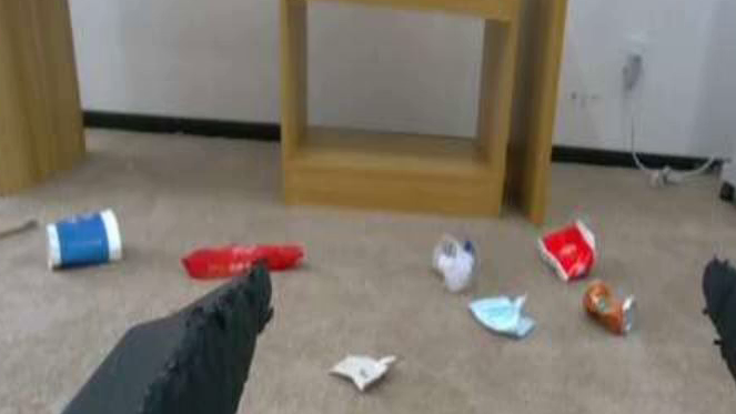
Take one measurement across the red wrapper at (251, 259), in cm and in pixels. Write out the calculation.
Real size: about 21.8 cm
Opposite edges: (185, 266), (303, 254)
Size in the image = sqrt((303 - 185)^2 + (266 - 254)^2) = 119 px
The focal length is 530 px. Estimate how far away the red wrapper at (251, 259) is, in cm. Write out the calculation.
Distance = focal length * real size / size in the image = 530 * 21.8 / 119 = 97.1 cm
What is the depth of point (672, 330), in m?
1.030
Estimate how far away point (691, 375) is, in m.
0.899
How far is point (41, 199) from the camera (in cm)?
125.1
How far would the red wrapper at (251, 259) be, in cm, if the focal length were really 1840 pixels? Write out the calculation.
Distance = focal length * real size / size in the image = 1840 * 21.8 / 119 = 337.1 cm
